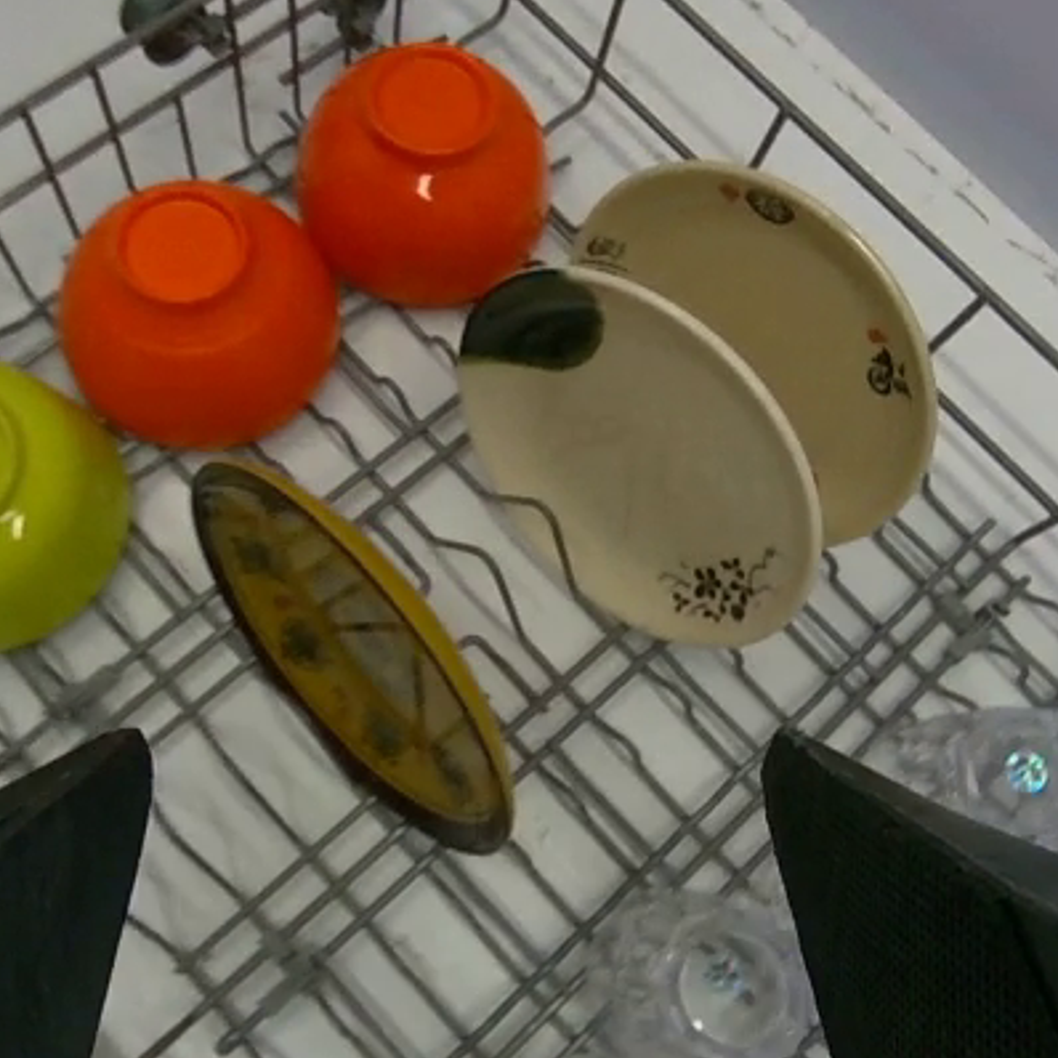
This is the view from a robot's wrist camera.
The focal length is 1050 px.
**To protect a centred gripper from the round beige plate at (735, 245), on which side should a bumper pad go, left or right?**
Right.

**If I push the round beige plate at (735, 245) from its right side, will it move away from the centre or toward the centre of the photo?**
Toward the centre.

